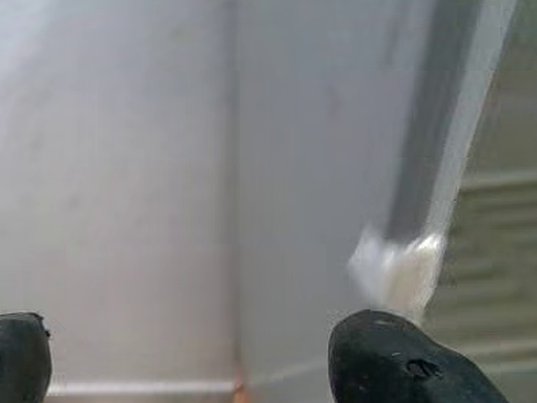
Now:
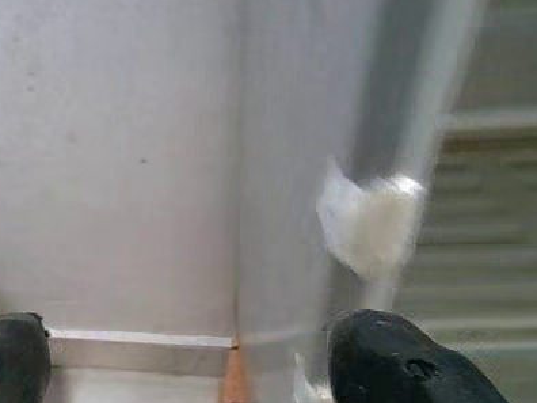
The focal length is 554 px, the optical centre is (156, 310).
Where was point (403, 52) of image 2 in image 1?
[426, 145]
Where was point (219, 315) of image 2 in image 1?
[219, 360]
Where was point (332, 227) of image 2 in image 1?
[368, 279]
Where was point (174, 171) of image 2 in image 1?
[170, 229]
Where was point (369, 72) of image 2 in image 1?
[400, 161]
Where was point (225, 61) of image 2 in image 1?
[214, 129]
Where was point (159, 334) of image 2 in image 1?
[160, 382]
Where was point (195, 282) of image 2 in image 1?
[193, 330]
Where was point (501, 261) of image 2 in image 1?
[485, 293]
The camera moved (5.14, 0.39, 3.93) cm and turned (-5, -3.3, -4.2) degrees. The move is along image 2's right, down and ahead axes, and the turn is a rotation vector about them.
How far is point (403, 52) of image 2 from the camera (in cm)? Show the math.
In image 1: (426, 145)
Lens distortion: small
Without the rotation = (426, 145) rotated by (5, 3.3, 4.2) degrees = (490, 108)
Shift in x = 490 - 403 = 87 px
Pixels from centre = 490 - 156 = 334 px
Depth = (focal length * move right - pixels from centre * move ahead) / shift = (554 * 5.14 - 334 * 3.93) / 87 = (2847.56 - 1312.62) / 87 = 1534.94 / 87 = 17.6 cm
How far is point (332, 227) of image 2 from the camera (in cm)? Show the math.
In image 1: (368, 279)
Lens distortion: small
Without the rotation = (368, 279) rotated by (5, 3.3, 4.2) degrees = (411, 246)
Shift in x = 411 - 332 = 79 px
Pixels from centre = 411 - 156 = 255 px
Depth = (focal length * move right - pixels from centre * move ahead) / shift = (554 * 5.14 - 255 * 3.93) / 79 = (2847.56 - 1002.15) / 79 = 1845.41 / 79 = 23.4 cm
